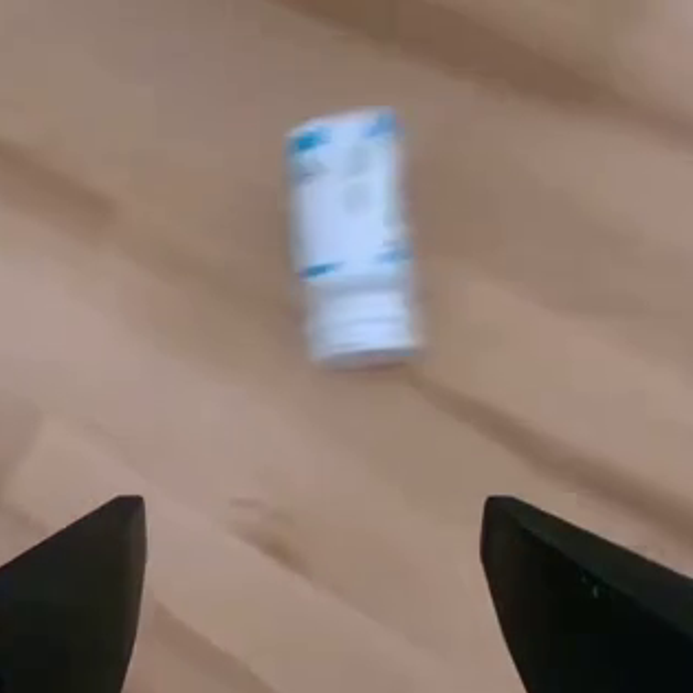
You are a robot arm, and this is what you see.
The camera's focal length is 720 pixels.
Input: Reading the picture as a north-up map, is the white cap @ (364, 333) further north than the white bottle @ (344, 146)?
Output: no
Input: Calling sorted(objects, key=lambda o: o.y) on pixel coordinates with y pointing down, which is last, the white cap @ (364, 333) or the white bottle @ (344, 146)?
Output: the white cap
